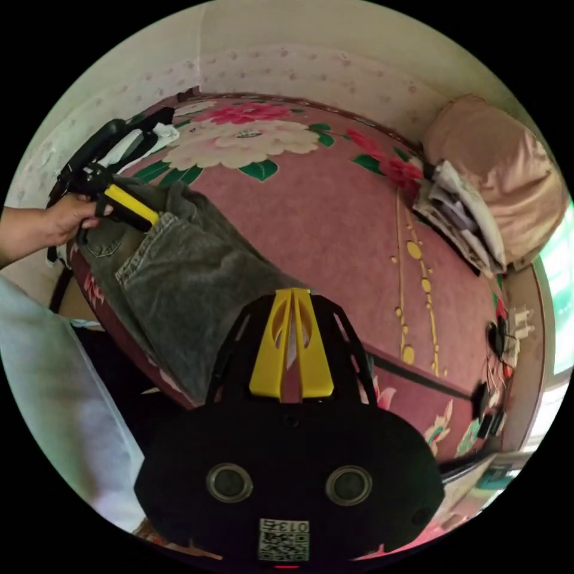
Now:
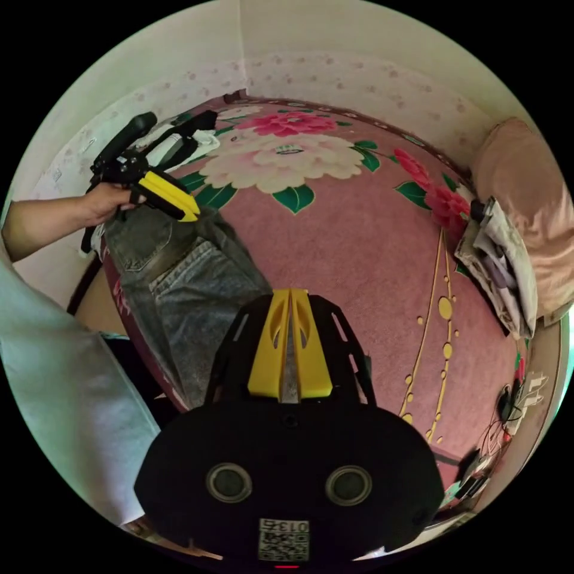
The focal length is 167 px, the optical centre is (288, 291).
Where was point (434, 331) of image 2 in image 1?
[409, 268]
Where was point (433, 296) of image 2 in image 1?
[400, 240]
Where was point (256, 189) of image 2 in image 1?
[222, 166]
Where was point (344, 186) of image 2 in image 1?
[304, 159]
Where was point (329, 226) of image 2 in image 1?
[296, 189]
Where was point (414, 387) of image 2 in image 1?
[406, 319]
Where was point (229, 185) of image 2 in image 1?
[195, 166]
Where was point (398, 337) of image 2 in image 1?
[378, 274]
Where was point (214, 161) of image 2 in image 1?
[176, 149]
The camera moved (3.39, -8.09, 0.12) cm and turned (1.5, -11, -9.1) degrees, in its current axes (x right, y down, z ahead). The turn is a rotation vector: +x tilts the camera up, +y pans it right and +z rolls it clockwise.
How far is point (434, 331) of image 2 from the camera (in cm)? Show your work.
In image 1: (409, 268)
Lens distortion: too large to triangulate
Depth by eye ≈ 27.6 cm
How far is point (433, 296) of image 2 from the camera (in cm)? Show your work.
In image 1: (400, 240)
Lens distortion: too large to triangulate
Depth by eye ≈ 30.4 cm
